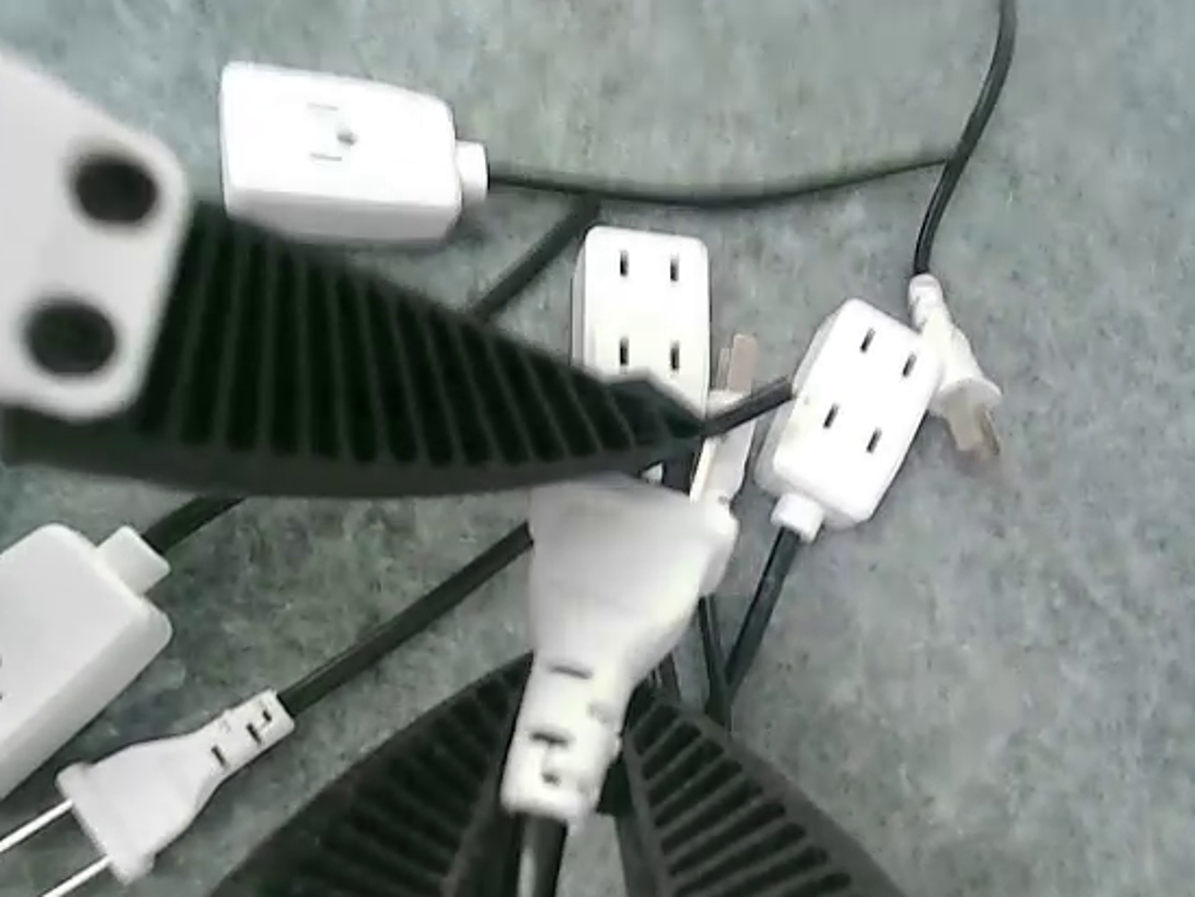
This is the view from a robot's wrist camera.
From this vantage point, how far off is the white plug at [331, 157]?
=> 21.2cm.
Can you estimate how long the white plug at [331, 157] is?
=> 5.7cm or so.
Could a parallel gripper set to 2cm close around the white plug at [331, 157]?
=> no
